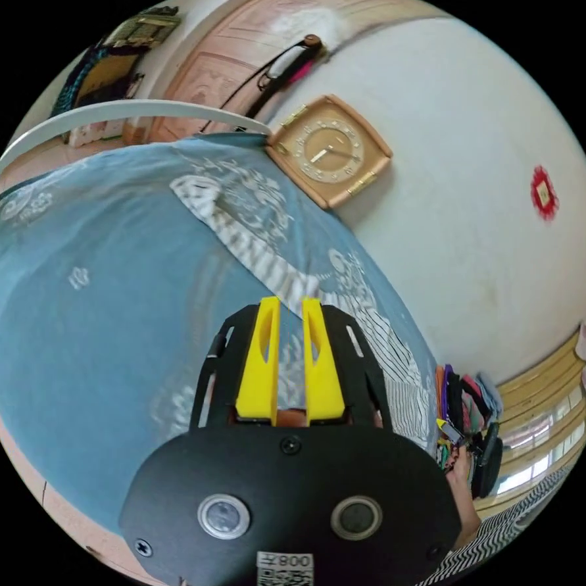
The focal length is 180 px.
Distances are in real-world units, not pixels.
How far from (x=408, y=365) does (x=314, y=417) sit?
0.795m

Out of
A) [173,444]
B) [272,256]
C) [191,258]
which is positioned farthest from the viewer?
[272,256]

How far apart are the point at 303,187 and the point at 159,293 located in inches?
29.30

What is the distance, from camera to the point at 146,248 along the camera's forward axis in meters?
0.220

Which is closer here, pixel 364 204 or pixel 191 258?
pixel 191 258

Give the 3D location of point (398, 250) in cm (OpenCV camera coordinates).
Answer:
(55.4, -22.8, 86.7)

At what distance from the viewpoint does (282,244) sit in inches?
17.63

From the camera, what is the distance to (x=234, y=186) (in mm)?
442

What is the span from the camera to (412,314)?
1022 mm

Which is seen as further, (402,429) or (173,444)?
(402,429)

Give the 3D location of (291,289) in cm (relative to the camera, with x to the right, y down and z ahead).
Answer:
(-0.3, -0.7, 36.9)

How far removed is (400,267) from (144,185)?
1.096 meters

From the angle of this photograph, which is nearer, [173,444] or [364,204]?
[173,444]

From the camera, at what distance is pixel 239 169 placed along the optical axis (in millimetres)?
500

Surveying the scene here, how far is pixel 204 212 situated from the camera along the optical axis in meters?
0.314

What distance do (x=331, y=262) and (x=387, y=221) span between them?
49.0 cm

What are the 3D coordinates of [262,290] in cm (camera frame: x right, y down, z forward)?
(-5.6, -0.5, 33.3)

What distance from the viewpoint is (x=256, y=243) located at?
0.364 m

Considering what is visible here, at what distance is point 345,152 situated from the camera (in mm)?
666

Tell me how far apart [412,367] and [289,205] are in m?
0.810

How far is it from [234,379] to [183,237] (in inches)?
11.47

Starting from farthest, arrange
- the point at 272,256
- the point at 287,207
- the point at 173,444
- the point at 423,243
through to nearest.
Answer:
the point at 423,243, the point at 287,207, the point at 272,256, the point at 173,444

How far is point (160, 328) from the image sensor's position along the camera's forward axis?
0.191m
